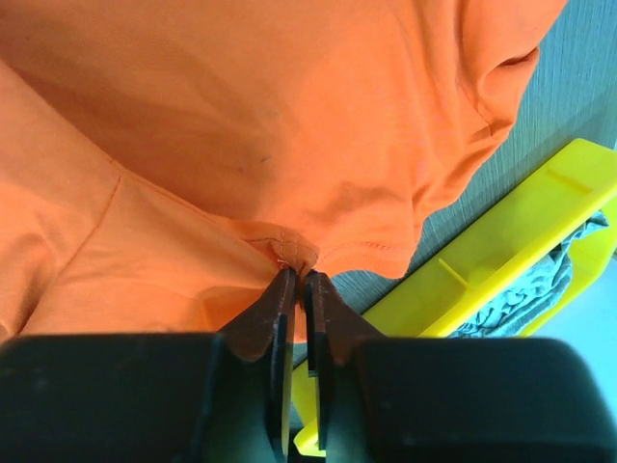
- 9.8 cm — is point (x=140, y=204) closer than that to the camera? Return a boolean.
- false
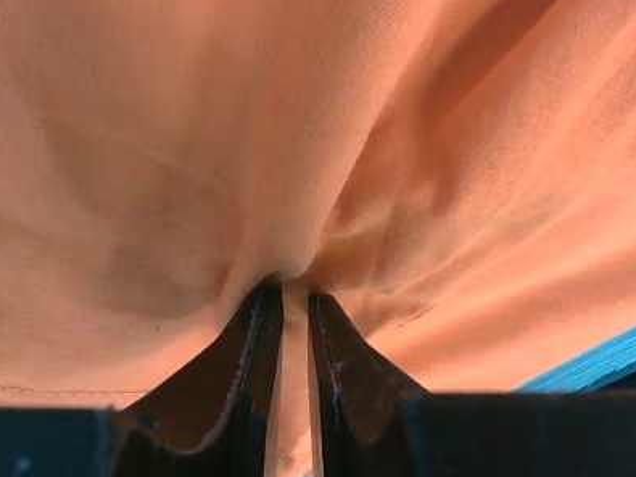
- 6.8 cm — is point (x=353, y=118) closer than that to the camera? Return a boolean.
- false
